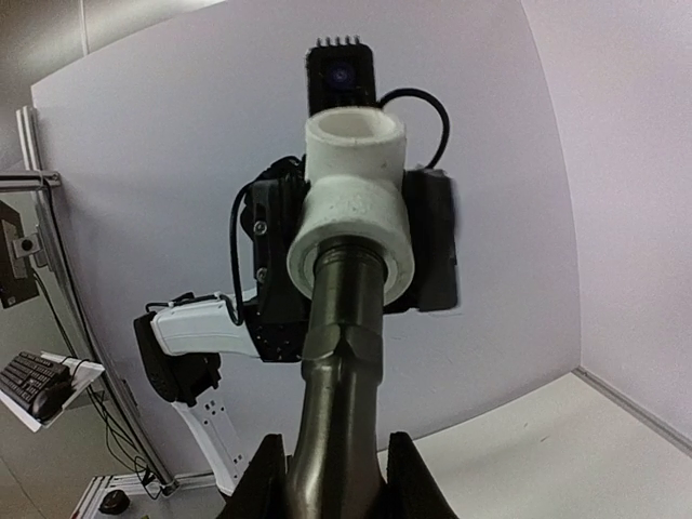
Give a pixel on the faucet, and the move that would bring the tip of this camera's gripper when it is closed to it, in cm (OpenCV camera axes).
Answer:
[340,357], offset (-0.2, -2.8, -0.6)

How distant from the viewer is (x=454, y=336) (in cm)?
73.5

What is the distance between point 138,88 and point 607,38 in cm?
85.1

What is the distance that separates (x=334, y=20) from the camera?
0.59 m

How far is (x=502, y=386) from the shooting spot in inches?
30.35

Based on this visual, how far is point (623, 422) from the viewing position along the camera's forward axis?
1.808ft

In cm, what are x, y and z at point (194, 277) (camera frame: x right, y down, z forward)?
(-26.8, 3.2, 65.8)

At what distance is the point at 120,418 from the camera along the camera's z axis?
67.3 cm

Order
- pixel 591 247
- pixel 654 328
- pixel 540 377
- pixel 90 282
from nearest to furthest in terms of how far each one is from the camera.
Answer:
pixel 654 328 → pixel 90 282 → pixel 591 247 → pixel 540 377

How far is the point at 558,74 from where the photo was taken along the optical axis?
0.62 metres

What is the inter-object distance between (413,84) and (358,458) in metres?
0.68

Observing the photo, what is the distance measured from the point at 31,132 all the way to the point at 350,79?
29.79 inches

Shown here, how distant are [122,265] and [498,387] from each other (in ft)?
2.78

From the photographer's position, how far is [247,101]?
603 millimetres

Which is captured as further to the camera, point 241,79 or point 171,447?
point 171,447

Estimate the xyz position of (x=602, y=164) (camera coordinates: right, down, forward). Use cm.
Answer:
(52.2, -18.8, 59.1)

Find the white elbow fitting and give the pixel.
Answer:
(351,205)

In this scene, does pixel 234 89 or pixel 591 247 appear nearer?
pixel 234 89

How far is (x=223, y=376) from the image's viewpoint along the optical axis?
697mm
